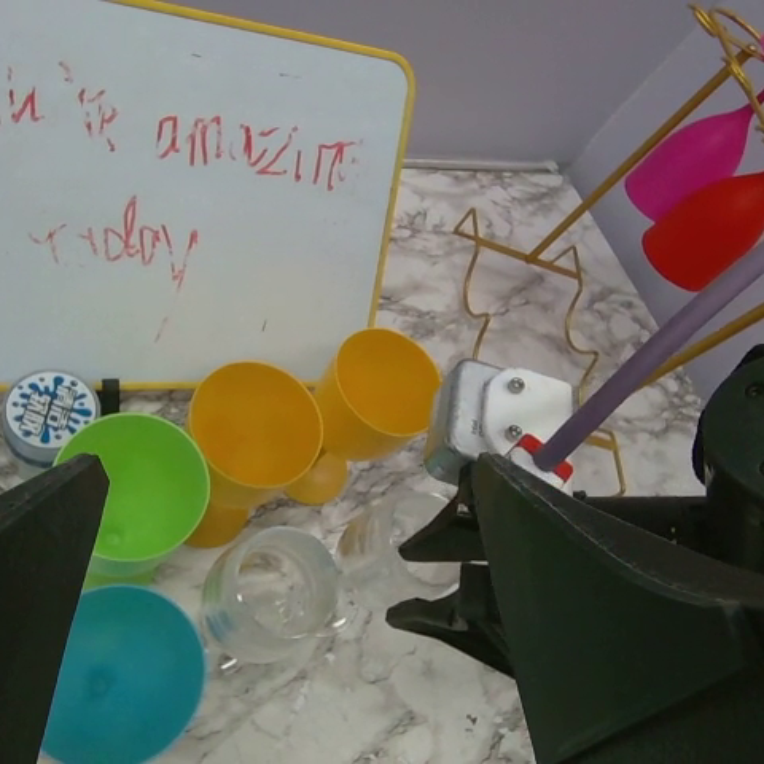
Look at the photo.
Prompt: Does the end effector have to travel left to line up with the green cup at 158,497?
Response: yep

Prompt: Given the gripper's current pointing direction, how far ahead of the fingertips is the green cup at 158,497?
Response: 12.3 centimetres in the pointing direction.

